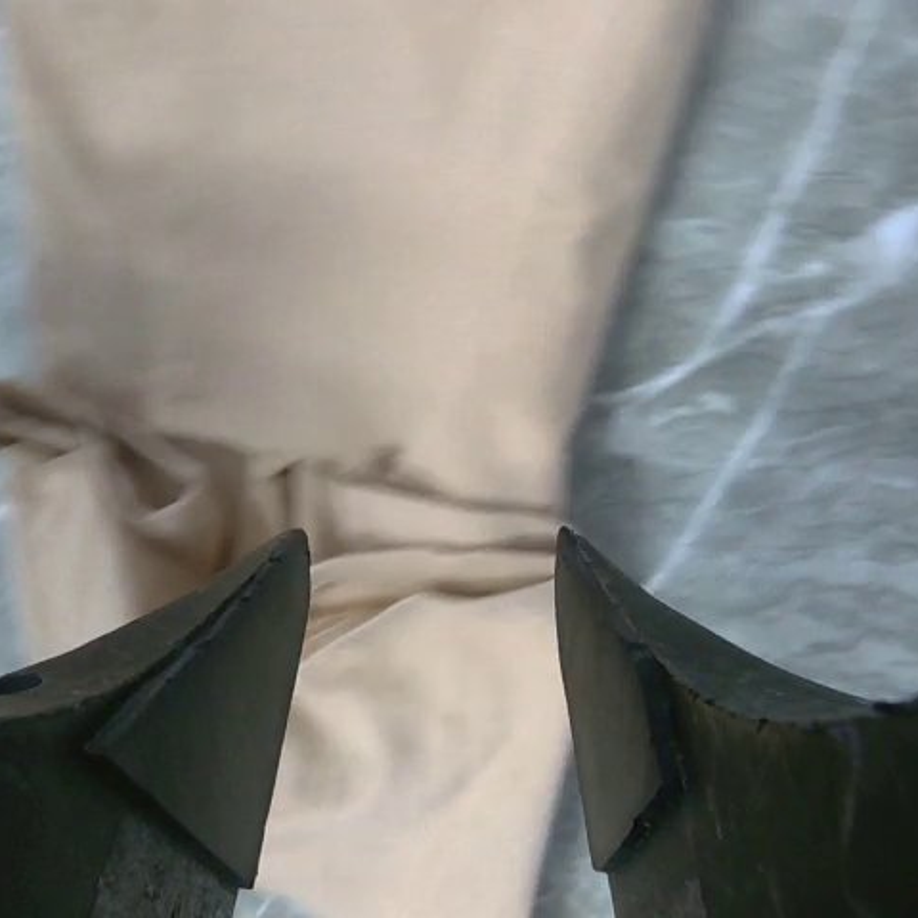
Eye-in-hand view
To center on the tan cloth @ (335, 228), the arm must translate left.
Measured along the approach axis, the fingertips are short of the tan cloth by 10.9 centimeters.
